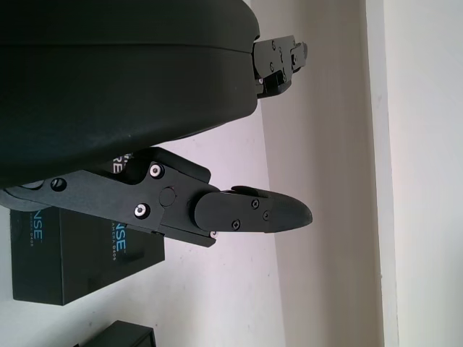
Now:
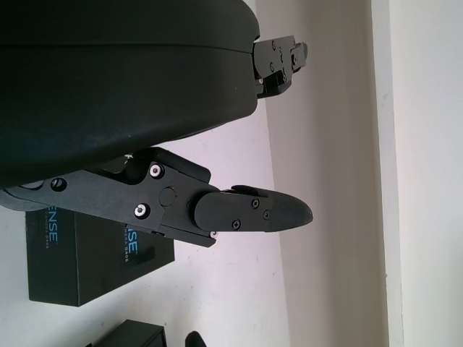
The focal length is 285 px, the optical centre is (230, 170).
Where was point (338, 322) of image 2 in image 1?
[334, 323]
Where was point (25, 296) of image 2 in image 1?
[9, 295]
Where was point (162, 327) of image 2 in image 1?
[151, 329]
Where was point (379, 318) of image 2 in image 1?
[374, 319]
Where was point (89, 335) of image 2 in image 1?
[76, 335]
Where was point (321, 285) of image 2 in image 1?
[316, 286]
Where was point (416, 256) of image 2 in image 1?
[411, 257]
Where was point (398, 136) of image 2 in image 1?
[394, 137]
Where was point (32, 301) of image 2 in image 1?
[16, 300]
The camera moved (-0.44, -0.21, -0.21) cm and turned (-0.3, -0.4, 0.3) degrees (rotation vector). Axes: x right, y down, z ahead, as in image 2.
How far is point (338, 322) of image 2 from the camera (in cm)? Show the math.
Match in image 1: (334, 323)
Lens distortion: small
Without the rotation = (334, 323) rotated by (0.3, 0.4, -0.3) degrees = (337, 321)
Parallax in x = 337 − 338 = -1 px, too small to triangulate
Depth by eye ≈ 49.8 cm
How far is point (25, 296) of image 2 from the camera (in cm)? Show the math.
Match in image 1: (9, 295)
Lens distortion: small
Without the rotation = (9, 295) rotated by (0.3, 0.4, -0.3) degrees = (13, 294)
Parallax in x = 13 − 25 = -12 px
Pixels from centre = 13 − 230 = -217 px
Depth = (focal length × move right − pixels from centre × move ahead) ÷ parallax = (285 × (-0.44) − (-217) × (-0.21)) ÷ (-12) = (-125.4 − 45.57) ÷ (-12) = -170.97 ÷ (-12) = 14.2 cm
